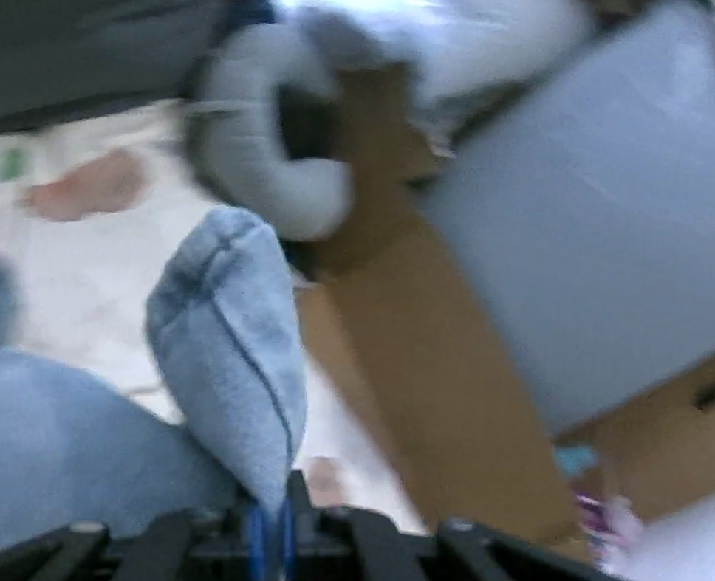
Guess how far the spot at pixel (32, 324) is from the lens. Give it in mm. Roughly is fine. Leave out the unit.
435

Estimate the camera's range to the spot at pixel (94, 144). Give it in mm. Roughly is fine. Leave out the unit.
554

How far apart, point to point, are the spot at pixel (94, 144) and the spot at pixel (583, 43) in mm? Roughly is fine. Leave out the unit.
683

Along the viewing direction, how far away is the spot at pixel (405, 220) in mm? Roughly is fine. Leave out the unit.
809

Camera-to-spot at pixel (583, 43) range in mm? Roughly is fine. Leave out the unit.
701

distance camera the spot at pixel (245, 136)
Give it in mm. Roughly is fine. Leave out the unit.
602

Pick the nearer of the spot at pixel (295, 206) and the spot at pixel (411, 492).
spot at pixel (295, 206)

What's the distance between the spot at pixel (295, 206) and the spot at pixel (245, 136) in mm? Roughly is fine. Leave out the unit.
120

